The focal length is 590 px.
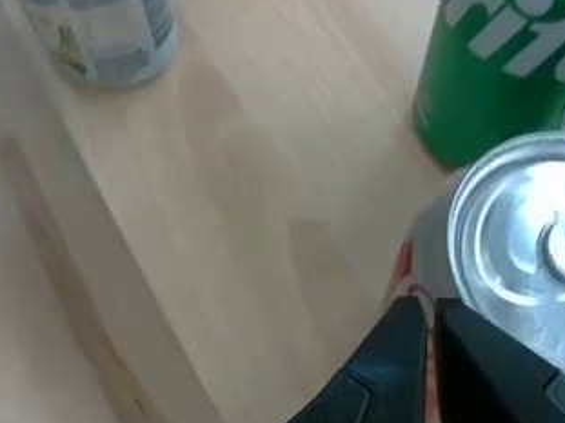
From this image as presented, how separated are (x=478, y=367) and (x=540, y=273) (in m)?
0.049

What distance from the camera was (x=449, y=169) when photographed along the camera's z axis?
253 millimetres

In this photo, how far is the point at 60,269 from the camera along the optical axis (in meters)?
0.291

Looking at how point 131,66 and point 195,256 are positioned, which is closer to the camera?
point 195,256

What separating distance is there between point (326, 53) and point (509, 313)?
8.14 inches

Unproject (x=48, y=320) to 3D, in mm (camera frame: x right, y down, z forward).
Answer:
(-101, 48, 280)

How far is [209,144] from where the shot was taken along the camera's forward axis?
10.51 inches

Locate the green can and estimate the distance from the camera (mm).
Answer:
[544,19], 165 mm

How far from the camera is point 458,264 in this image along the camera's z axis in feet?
0.374

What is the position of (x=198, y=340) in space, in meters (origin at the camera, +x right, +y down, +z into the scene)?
(-0.030, 0.048, 0.226)

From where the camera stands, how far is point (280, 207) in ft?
0.822

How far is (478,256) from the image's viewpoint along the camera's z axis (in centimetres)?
11.5

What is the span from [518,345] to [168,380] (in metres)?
0.210

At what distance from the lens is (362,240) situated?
9.49 inches

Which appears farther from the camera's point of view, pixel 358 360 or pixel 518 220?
pixel 518 220

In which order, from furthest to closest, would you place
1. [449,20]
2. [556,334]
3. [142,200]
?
1. [142,200]
2. [449,20]
3. [556,334]

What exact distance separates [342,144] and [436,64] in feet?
0.197

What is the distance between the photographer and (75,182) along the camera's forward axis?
0.313m
